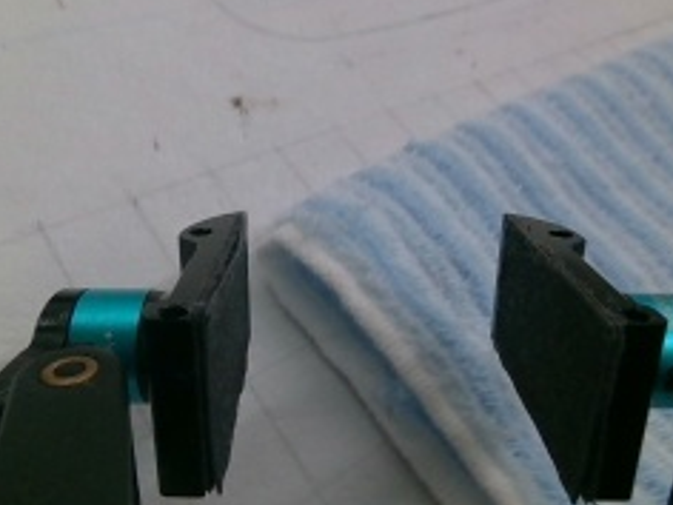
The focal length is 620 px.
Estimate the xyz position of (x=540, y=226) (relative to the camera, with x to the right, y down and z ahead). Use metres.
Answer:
(0.033, -0.004, 0.100)

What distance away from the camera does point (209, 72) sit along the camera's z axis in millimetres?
166

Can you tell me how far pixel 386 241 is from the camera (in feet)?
0.48

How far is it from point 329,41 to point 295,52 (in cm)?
1.4

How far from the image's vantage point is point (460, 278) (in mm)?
146

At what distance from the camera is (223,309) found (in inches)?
3.16

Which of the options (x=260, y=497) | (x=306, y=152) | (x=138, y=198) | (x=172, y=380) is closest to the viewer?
(x=172, y=380)

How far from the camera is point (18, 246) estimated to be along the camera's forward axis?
0.393ft

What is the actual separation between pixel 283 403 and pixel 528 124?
125 millimetres

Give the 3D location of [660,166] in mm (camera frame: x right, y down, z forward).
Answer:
(105, -28, 204)

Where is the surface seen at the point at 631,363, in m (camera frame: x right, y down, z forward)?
(0.034, 0.013, 0.073)

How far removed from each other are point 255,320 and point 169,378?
0.06 meters

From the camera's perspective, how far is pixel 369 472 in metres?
0.12

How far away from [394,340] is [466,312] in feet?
0.07

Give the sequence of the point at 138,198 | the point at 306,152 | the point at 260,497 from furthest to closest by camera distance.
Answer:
the point at 306,152, the point at 138,198, the point at 260,497

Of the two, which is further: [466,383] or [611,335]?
[466,383]

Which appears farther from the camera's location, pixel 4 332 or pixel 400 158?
pixel 400 158

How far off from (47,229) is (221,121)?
5.3 centimetres

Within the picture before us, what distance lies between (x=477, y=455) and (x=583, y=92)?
0.472 feet

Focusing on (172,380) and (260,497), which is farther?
(260,497)

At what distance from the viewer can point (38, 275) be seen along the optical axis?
0.386 ft

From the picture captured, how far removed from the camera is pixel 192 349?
7.0cm

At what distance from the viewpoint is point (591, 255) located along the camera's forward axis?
16.7 centimetres
